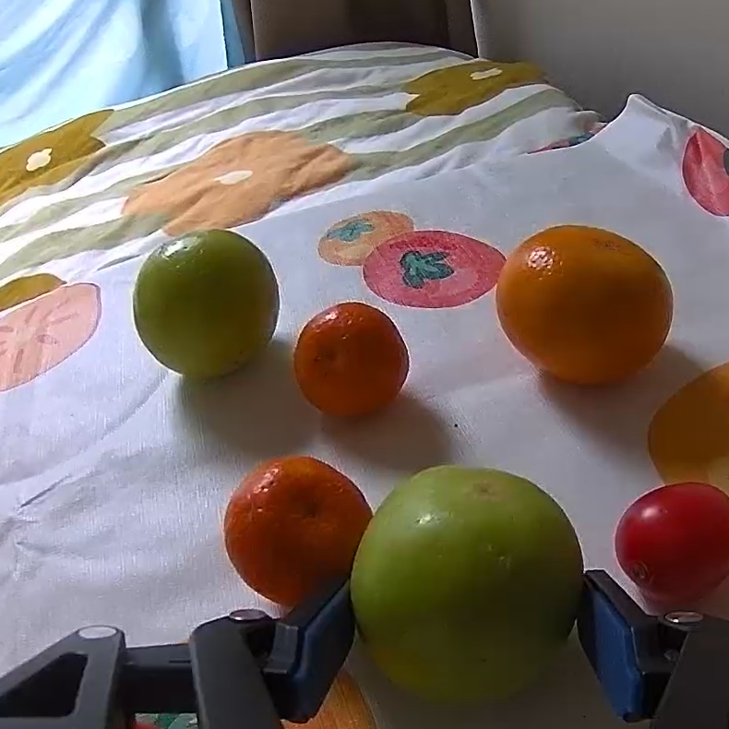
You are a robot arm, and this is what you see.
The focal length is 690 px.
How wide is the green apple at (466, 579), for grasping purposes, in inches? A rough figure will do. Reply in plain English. A grasp on the green apple at (466, 579) requires a jaw opening of about 2 inches.
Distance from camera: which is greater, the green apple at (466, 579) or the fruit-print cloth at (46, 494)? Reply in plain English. Given the green apple at (466, 579) and the fruit-print cloth at (46, 494), the farther one from the lens is the fruit-print cloth.
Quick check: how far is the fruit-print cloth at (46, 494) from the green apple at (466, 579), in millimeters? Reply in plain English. The green apple at (466, 579) lies at a distance from the fruit-print cloth at (46, 494) of about 168 millimeters.
